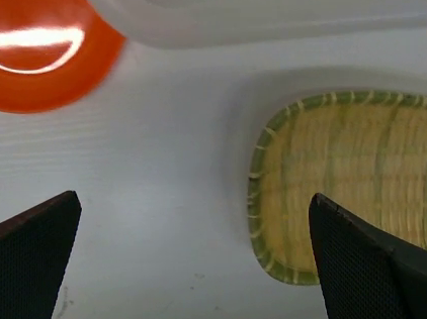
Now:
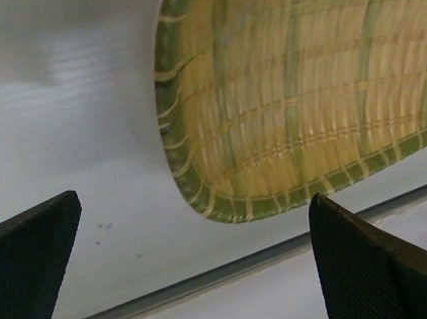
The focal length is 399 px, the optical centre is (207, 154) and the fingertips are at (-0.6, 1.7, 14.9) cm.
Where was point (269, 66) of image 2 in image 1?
[314, 184]
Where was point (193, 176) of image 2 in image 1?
[262, 240]
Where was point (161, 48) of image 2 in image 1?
[254, 159]
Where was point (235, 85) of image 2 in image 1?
[293, 191]
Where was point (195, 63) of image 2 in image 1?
[271, 174]
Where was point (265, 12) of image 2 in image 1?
[312, 153]
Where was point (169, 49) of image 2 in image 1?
[258, 162]
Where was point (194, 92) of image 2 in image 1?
[268, 190]
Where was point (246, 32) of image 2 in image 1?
[300, 162]
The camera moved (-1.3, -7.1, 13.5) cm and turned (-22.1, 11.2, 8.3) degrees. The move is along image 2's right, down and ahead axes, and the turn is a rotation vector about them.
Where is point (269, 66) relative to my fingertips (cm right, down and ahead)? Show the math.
Same point in image 1: (314, 184)
Lens distortion: small
Without the rotation = (314, 184) rotated by (22.1, -11.2, -8.3) degrees = (228, 17)
Disparity in y = 17 - 66 = -49 px
Pixels from centre = 17 - 154 = -137 px
Depth = (focal length * move down - pixels from centre * move ahead) / disparity = (399 * (-7.1) - (-137) * 13.5) / (-49) = (-2832.9 - (-1849.5)) / (-49) = -983.4 / (-49) = 20.1 cm
Right of the camera = (x - centre x) * depth / focal length = (269 - 207) * 20.1 / 399 = 3.1 cm
Down from the camera = (y - centre y) * depth / focal length = (66 - 154) * 20.1 / 399 = -4.4 cm
From the fingertips = (right, down, depth) - fingertips = (3.1, -4.4, 20.1) - (-0.6, 1.7, 14.9) = (3.7, -6.1, 5.2) cm
Would closing now pinch that exact spot? no
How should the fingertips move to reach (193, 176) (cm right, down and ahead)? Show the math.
Same point in image 1: (262, 240)
Lens distortion: small
Without the rotation = (262, 240) rotated by (22.1, -11.2, -8.3) degrees = (183, 81)
Disparity in y = 81 - 176 = -95 px
Pixels from centre = 81 - 154 = -73 px
Depth = (focal length * move down - pixels from centre * move ahead) / disparity = (399 * (-7.1) - (-73) * 13.5) / (-95) = (-2832.9 - (-985.5)) / (-95) = -1847.4 / (-95) = 19.4 cm
Right of the camera = (x - centre x) * depth / focal length = (193 - 207) * 19.4 / 399 = -0.7 cm
Down from the camera = (y - centre y) * depth / focal length = (176 - 154) * 19.4 / 399 = 1.1 cm
From the fingertips = (right, down, depth) - fingertips = (-0.7, 1.1, 19.4) - (-0.6, 1.7, 14.9) = (-0.1, -0.6, 4.5) cm
Would closing now pinch that exact spot? no
